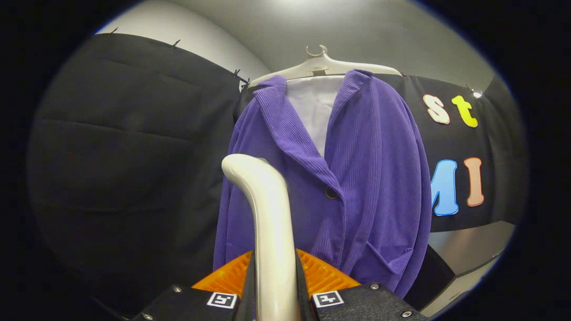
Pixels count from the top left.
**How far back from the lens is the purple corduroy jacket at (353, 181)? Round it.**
23 cm

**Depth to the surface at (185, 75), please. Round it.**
76 cm

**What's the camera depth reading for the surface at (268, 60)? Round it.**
251 cm

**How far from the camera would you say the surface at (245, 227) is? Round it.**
28 cm

